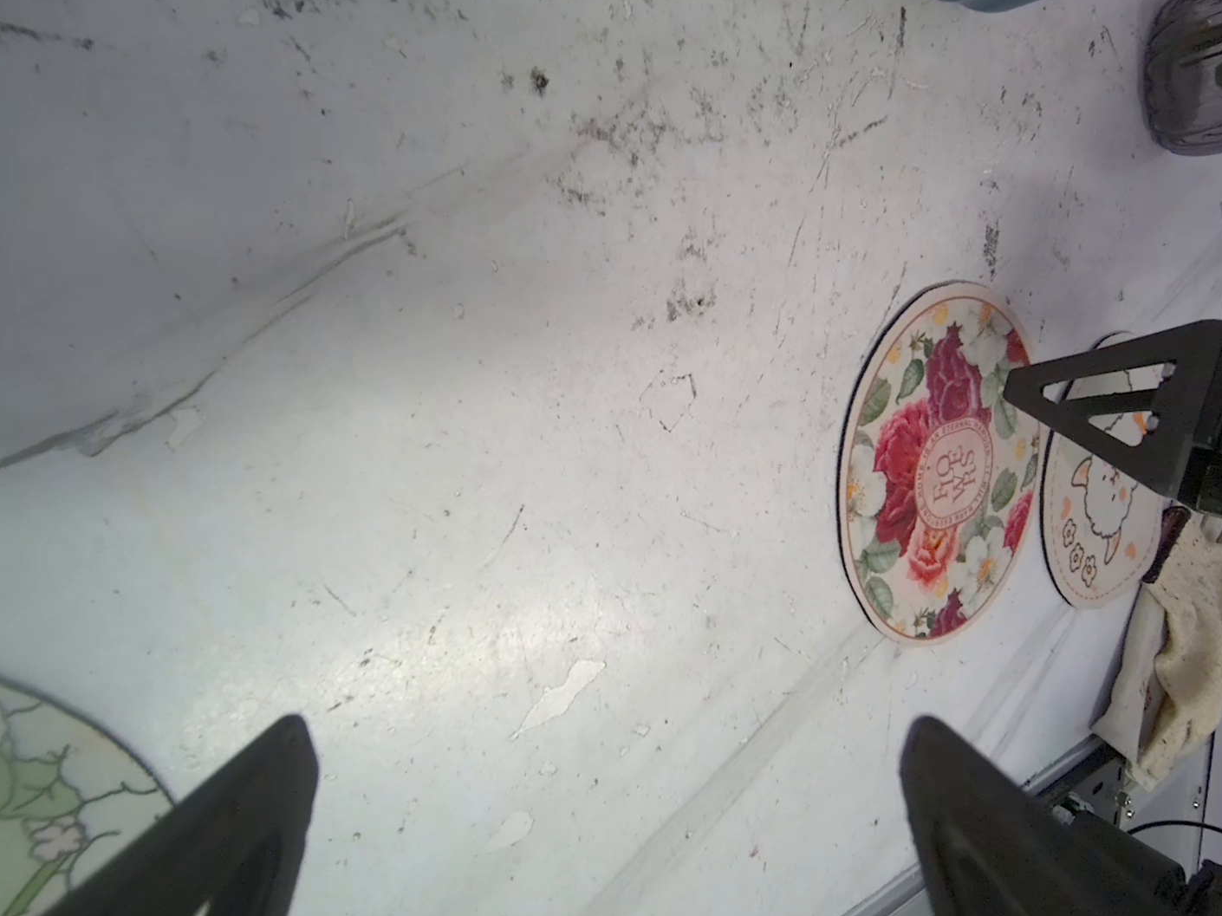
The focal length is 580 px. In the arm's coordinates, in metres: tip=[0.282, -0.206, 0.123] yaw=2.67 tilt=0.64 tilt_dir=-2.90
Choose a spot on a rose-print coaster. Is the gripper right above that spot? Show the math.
Rose-print coaster: pixel (939, 464)
Going straight down, the gripper lands at: (461, 567)
Error right in the picture ≈ 0.247 m
Error up in the picture ≈ 0.013 m
Picture right, in the arm's axes = (cos(yaw), sin(yaw)) = (cos(2.67), sin(2.67)) = (-0.891, 0.454)
Picture up, in the arm's axes = (-sin(yaw), cos(yaw)) = (-0.454, -0.891)
Move = error right · picture right + error up · picture up = 0.247 · (-0.891, 0.454) + 0.013 · (-0.454, -0.891) = (-0.226, 0.101) m
New position = tip + move = (0.282, -0.206) + (-0.226, 0.101) = (0.056, -0.105) m
Length of the move = √((-0.226)² + 0.101²) = 0.248 m
Lined up (within 0.02 m)? 0.248 ≥ 0.02, so no
